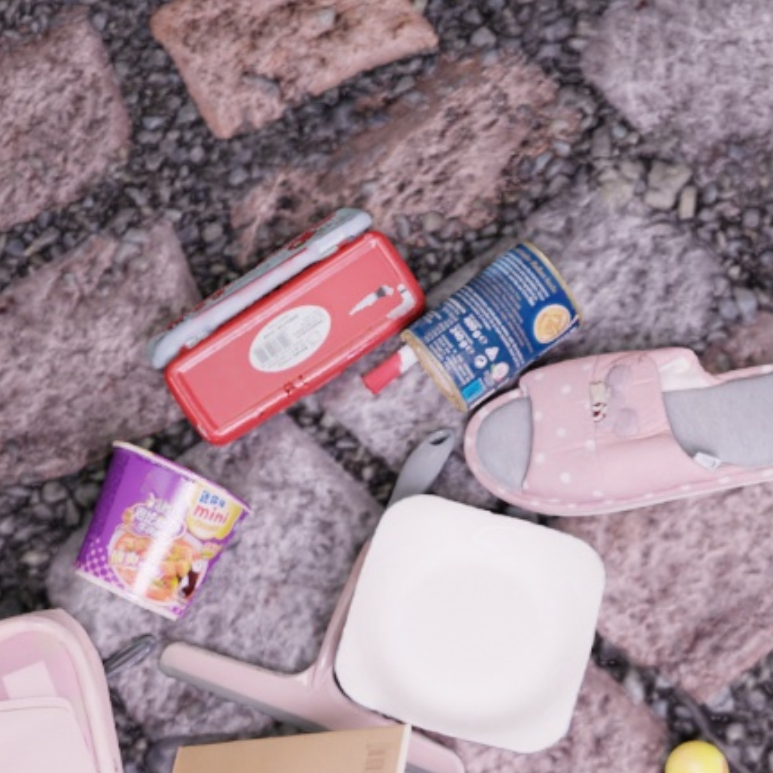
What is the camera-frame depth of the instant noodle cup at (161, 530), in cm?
117.5
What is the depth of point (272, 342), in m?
1.211
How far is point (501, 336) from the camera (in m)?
1.156
